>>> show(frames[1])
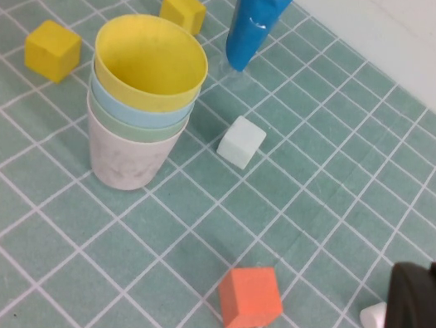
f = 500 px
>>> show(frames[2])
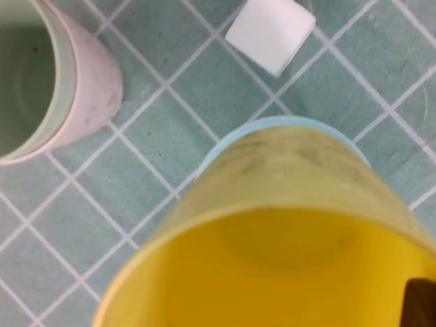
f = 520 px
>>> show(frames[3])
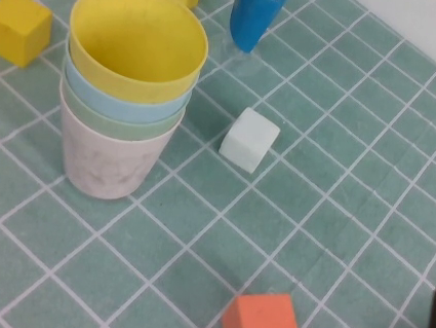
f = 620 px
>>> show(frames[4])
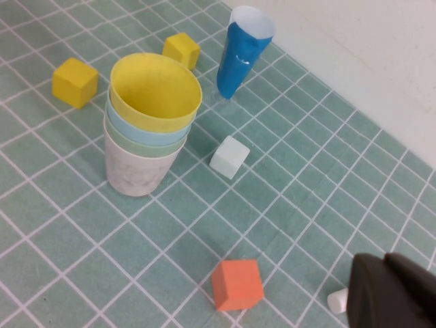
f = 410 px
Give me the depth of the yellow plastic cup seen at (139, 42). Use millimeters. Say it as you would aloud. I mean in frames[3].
Three hundred ninety-five millimetres.
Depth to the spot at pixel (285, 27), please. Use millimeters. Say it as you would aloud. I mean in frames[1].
Six hundred fifty-eight millimetres.
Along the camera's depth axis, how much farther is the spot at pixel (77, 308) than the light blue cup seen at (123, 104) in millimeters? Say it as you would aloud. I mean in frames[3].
Fifty-seven millimetres.
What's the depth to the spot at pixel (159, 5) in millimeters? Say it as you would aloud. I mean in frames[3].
Three hundred seventy-five millimetres.
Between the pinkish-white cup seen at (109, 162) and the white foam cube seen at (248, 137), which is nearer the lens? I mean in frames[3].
The pinkish-white cup.
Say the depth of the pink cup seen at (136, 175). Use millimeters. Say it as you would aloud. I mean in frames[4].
Four hundred nine millimetres.
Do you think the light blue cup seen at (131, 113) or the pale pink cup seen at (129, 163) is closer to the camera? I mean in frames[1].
The light blue cup.
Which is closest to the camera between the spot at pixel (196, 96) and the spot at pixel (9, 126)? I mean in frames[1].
The spot at pixel (196, 96).
